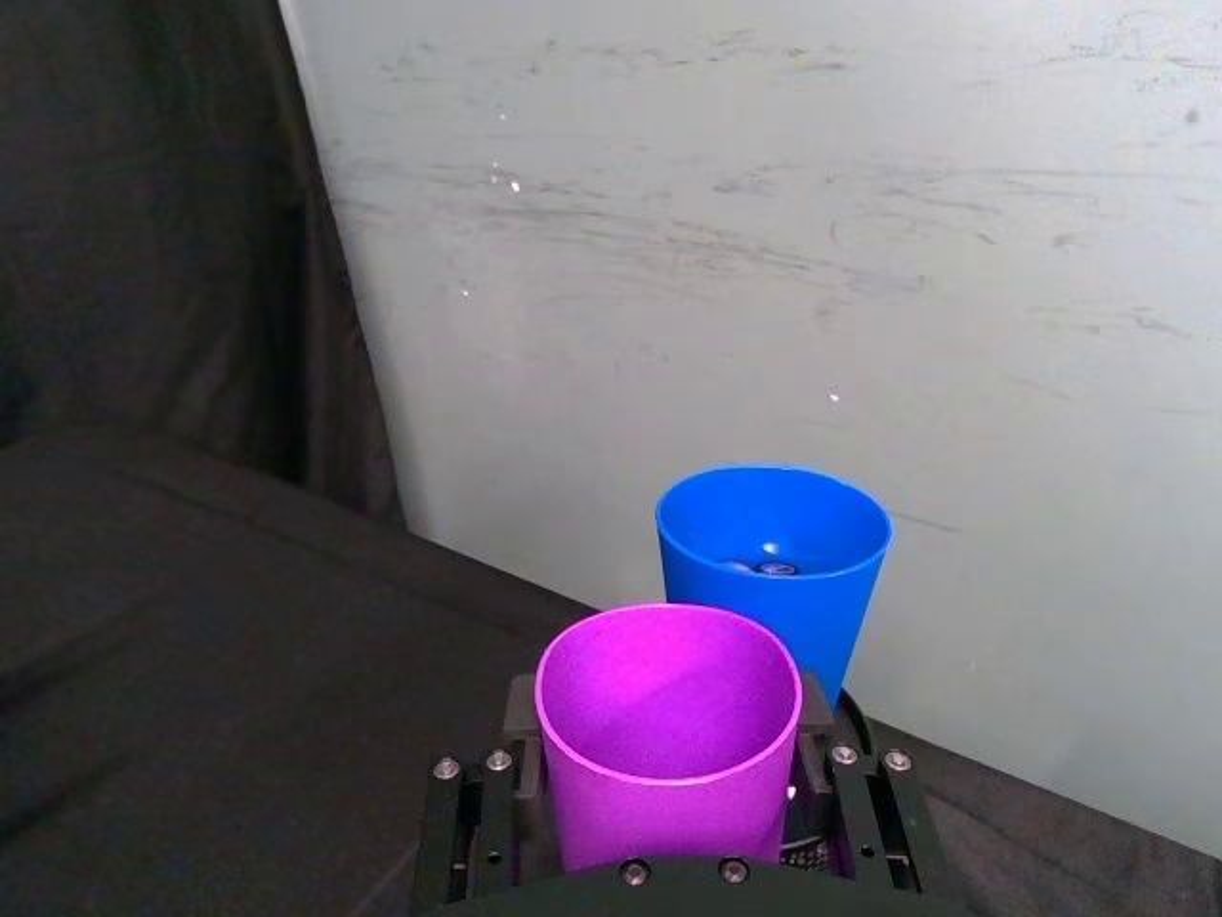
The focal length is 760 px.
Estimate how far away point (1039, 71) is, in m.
0.432
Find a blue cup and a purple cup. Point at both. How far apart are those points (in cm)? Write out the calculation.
Blue cup: pixel (778, 545), depth ~ 24.0 cm
Purple cup: pixel (669, 705), depth ~ 16.6 cm
Difference in the image plane ~ 4.9 cm
Depth difference = 24.0 - 16.6 = 7.4 cm
Distance = sqrt(difference in the image plane**2 + depth difference**2) = sqrt(4.9**2 + 7.4**2) = 8.9 cm
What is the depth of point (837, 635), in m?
0.193
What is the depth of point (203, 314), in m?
0.753
